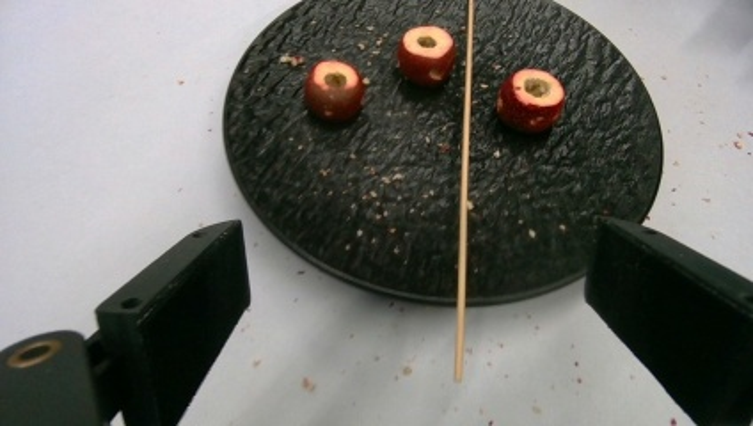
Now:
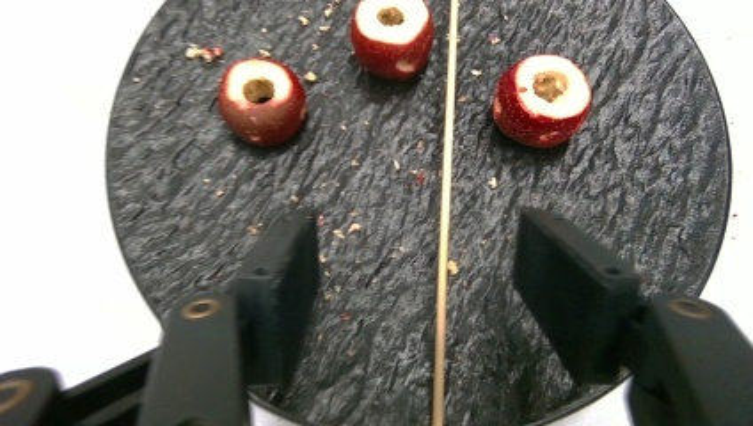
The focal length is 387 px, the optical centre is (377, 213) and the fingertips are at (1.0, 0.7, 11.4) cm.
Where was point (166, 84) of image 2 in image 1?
[264, 77]
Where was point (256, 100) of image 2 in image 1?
[333, 85]
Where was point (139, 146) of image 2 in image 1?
[245, 113]
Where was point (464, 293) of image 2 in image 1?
[477, 222]
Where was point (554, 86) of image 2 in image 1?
[539, 90]
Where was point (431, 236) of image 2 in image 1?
[452, 185]
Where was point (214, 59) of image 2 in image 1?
[298, 65]
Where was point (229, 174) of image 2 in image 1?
[307, 137]
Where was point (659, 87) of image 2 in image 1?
[613, 98]
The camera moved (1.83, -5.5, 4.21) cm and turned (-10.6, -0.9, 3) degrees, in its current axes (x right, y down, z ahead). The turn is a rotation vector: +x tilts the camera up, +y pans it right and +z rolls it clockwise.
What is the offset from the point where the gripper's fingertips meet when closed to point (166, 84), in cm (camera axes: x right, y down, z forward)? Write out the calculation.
Same point in image 1: (264, 77)
Lens distortion: small
With the camera's turn undone = (264, 77) rotated by (10.6, 0.9, -3) degrees = (252, -2)
Parallax in x = 252 − 166 = 86 px
Pixels from centre = 252 − 377 = -125 px
Depth = (focal length × move right − pixels from centre × move ahead) / parallax = (387 × 1.83 − (-125) × 4.21) / 86 = (708.21 − (-526.25)) / 86 = 1234.46 / 86 = 14.4 cm
Right of the camera = (x − centre x) × depth / focal length = (166 − 377) × 14.4 / 387 = -7.9 cm
Down from the camera = (y − centre y) × depth / focal length = (84 − 213) × 14.4 / 387 = -4.8 cm
From the fingertips = (right, down, depth) − fingertips = (-7.9, -4.8, 14.4) − (1.0, 0.7, 11.4) = (-8.9, -5.5, 3.0) cm
If I closed now, would that point be between the fingertips? no
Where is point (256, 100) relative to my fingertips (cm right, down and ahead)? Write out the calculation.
Same point in image 1: (333, 85)
Lens distortion: small
With the camera's turn undone = (333, 85) rotated by (10.6, 0.9, -3) degrees = (327, 2)
Parallax in y = 2 − 100 = -98 px
Pixels from centre = 2 − 213 = -211 px
Depth = (focal length × move down − pixels from centre × move ahead) / parallax = (387 × (-5.5) − (-211) × 4.21) / (-98) = (-2128.5 − (-888.31)) / (-98) = -1240.19 / (-98) = 12.7 cm
Right of the camera = (x − centre x) × depth / focal length = (256 − 377) × 12.7 / 387 = -4.0 cm
Down from the camera = (y − centre y) × depth / focal length = (100 − 213) × 12.7 / 387 = -3.7 cm
From the fingertips = (right, down, depth) − fingertips = (-4.0, -3.7, 12.7) − (1.0, 0.7, 11.4) = (-5.0, -4.4, 1.3) cm
If I closed now, would that point be between the fingertips? no
